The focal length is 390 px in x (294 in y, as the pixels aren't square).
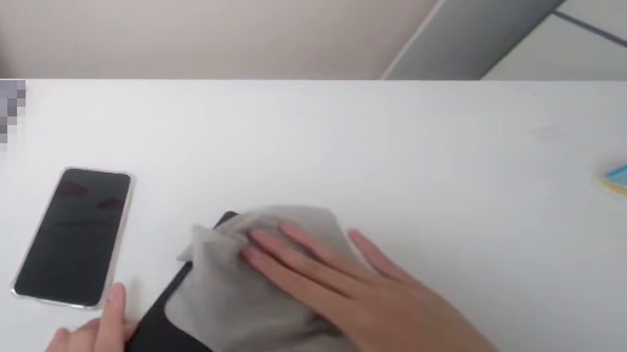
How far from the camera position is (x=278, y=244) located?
351mm

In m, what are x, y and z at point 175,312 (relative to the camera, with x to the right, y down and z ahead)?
(-0.095, 0.129, 0.302)

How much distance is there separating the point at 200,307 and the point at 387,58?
0.874m

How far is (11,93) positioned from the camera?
0.377 metres

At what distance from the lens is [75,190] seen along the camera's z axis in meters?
0.326

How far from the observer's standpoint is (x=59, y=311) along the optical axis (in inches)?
10.82

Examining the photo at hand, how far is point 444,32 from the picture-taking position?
3.044 ft

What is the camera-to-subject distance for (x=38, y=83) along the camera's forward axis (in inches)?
15.30

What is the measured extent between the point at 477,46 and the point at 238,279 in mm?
817

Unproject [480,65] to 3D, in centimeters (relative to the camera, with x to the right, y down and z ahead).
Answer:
(31.0, -29.7, 94.0)

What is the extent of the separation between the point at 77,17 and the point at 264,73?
0.459 metres

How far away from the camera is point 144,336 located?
0.306 meters

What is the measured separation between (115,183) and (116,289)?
124 mm

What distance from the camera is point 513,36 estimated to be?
88.1cm

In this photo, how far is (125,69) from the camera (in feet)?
2.463

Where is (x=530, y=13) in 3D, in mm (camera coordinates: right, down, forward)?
(360, -382, 837)
